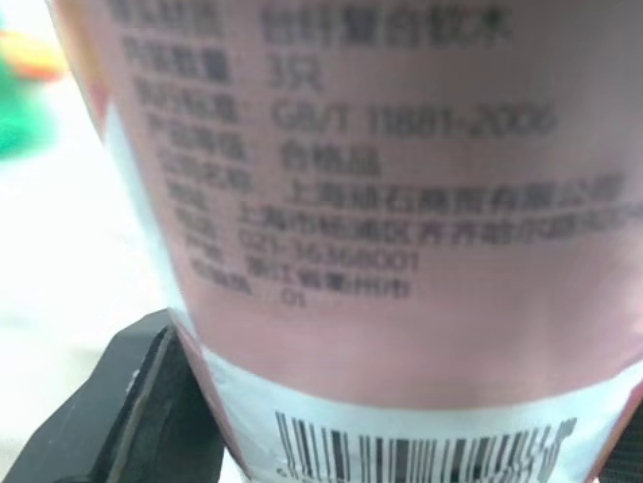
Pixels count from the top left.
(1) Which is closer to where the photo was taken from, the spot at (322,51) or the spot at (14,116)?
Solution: The spot at (322,51)
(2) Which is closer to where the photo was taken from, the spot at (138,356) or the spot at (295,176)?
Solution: The spot at (295,176)
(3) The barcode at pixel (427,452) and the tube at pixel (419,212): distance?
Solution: 2.6 cm
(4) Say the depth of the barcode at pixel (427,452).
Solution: 5.2 cm
